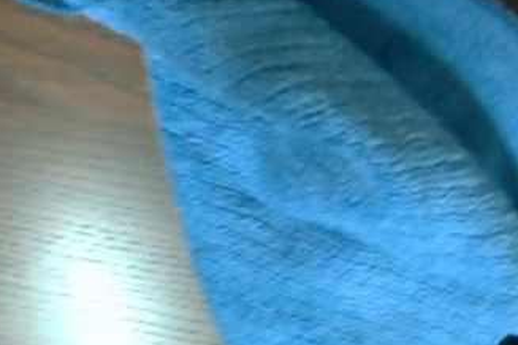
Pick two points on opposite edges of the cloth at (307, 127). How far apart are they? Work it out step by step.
Actual size ≈ 14.3 cm
Opposite edges: (178, 203), (506, 11)
Apparent size = sqrt((506 - 178)^2 + (203 - 11)^2) = 380 px
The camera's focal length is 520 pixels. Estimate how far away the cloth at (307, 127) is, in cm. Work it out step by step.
Depth = focal length * actual size / apparent size = 520 * 14.3 / 380 = 19.6 cm
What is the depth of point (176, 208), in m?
0.213
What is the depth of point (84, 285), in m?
0.224
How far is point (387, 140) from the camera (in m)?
0.188
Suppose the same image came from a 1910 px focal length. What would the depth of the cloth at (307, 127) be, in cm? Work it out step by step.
Depth = focal length * actual size / apparent size = 1910 * 14.3 / 380 = 71.9 cm
